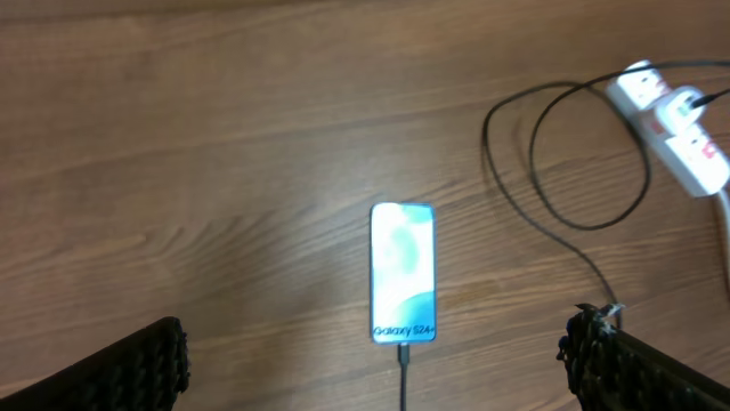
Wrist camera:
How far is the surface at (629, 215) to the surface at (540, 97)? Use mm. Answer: approximately 201 millimetres
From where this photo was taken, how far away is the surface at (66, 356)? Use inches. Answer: approximately 14.6 inches
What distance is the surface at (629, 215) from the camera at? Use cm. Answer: approximately 50.0 centimetres
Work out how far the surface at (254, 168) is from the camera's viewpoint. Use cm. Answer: approximately 42.8 centimetres
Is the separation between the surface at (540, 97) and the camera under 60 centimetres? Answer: yes
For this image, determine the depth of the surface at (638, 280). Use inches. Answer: approximately 19.2 inches
